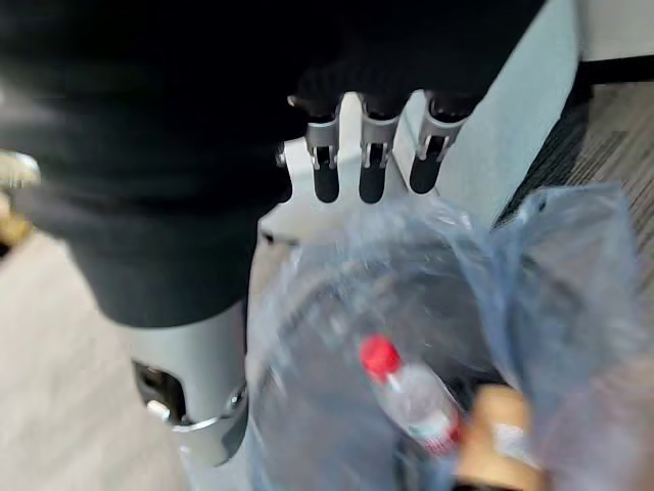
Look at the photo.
How far apart are pixel <48, 348> and pixel <580, 254> in real space, point to point, in cm? Return JSON.

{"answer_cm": 138.7}

Which of these two is further from the camera: pixel <48, 348>, pixel <85, 378>? Return JSON.

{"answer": "pixel <48, 348>"}

Can you tell if pixel <447, 54> is more than 4cm away from the camera? Return JSON.

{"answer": true}

Can you tell how much farther the camera is from pixel <156, 431> than from pixel <580, 254>, in cm? Return JSON.

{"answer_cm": 41.2}

What distance is pixel <587, 171> from the camera at, in cm? Return JSON.

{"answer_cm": 45.7}

